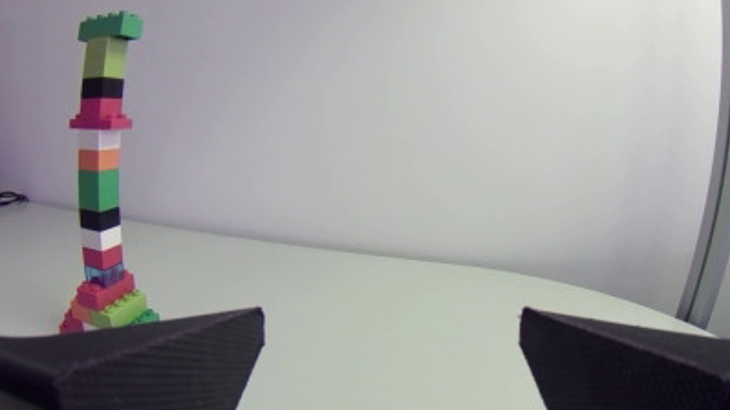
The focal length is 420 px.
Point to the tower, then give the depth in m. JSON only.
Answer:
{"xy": [103, 178], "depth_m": 0.332}

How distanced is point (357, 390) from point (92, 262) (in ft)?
0.946

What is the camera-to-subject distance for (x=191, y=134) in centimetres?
80.3

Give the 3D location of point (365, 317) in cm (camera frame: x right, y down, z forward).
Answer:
(-0.1, 14.6, 52.7)

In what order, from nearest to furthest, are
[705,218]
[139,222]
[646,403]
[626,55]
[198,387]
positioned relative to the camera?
[646,403]
[198,387]
[705,218]
[626,55]
[139,222]

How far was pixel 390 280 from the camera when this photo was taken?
66.5 cm

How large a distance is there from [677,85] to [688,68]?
55mm

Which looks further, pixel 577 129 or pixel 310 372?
pixel 577 129

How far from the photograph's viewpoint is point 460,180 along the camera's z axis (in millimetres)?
775

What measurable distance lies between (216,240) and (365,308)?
36.6 cm

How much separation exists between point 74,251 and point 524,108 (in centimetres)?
86.9

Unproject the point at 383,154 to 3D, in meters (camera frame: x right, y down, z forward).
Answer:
(0.034, -0.094, 0.779)

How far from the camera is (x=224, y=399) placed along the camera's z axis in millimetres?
88

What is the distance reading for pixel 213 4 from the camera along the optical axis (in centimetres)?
74.8

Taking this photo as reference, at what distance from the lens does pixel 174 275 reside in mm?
585

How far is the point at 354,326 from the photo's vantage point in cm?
50.3

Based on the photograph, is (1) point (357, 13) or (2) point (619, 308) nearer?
(2) point (619, 308)

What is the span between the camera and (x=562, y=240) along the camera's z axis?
775mm
